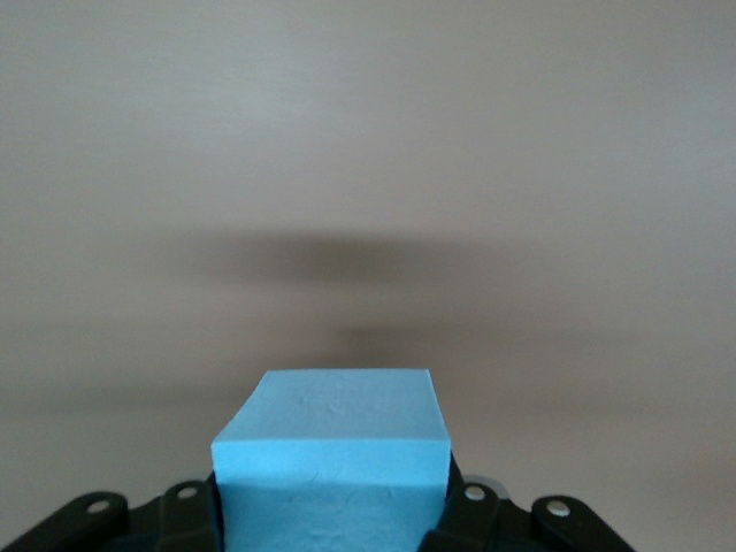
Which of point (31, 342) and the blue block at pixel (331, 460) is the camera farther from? point (31, 342)
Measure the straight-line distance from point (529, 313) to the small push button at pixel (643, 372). I can't see the small push button here.
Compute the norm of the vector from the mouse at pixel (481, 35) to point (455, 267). I don't see any mouse in this image.
